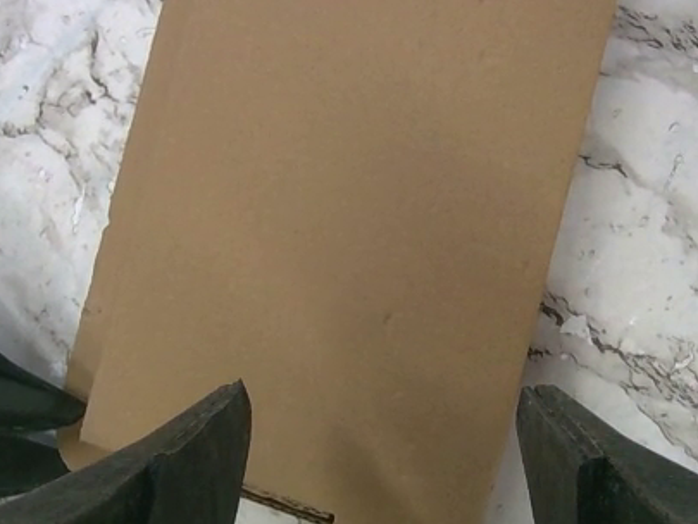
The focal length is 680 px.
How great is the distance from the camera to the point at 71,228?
0.27 meters

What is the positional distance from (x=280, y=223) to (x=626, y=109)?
11.5cm

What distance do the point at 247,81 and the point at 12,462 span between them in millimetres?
153

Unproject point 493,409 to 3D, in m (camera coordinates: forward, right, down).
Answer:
(0.182, 0.040, 0.041)

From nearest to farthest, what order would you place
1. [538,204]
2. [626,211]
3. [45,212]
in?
[538,204], [626,211], [45,212]

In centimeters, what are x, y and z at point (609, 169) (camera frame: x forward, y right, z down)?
(21.1, 8.3, -2.9)

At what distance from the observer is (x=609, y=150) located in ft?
0.70

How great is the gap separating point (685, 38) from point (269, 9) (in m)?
0.13

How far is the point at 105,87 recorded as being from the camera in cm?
27.7

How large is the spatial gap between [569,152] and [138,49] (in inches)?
6.87

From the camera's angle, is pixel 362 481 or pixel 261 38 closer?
pixel 362 481

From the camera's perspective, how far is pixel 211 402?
133 millimetres

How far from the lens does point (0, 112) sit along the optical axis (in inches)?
11.50

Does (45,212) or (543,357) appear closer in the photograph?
(543,357)

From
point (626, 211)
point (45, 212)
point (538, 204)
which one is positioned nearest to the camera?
point (538, 204)

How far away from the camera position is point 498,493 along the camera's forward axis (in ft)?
0.69

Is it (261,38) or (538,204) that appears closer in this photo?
(538,204)

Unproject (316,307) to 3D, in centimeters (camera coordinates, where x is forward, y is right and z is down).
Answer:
(20.2, -0.9, 1.4)

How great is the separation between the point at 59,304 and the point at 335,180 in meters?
0.13

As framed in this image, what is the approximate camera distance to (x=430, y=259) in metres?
0.19

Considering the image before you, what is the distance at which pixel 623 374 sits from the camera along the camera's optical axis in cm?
20.2

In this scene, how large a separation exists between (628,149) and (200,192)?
13.5cm

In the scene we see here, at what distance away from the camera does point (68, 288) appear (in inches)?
10.67
